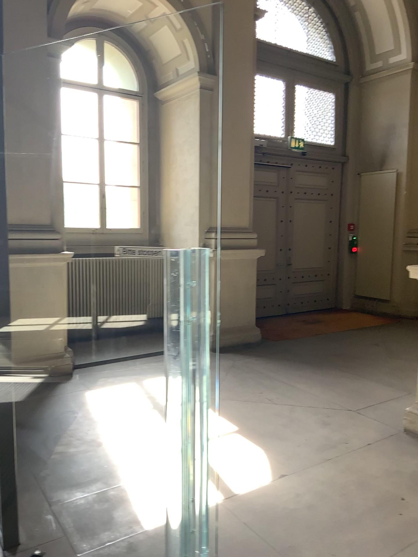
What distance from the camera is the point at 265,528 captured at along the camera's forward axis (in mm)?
2459

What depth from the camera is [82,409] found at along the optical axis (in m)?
3.94

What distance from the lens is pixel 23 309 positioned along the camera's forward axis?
4.72 metres

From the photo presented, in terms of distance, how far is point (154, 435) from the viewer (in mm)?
3531

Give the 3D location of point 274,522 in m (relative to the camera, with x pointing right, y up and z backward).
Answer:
(0.36, -1.35, -2.51)

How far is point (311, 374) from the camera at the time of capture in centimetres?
499

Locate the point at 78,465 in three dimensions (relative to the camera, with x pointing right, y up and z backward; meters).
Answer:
(-0.86, -1.28, -3.08)

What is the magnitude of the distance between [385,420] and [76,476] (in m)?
2.49

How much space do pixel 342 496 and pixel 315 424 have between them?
1.01 meters

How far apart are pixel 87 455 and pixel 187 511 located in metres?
1.85

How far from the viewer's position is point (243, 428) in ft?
12.0

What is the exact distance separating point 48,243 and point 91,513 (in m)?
2.85

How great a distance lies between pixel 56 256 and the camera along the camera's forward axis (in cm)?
477

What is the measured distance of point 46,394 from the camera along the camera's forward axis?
169 inches

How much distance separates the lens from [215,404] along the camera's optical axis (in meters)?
4.12

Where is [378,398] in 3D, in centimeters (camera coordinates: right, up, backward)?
(159, -118, -434)
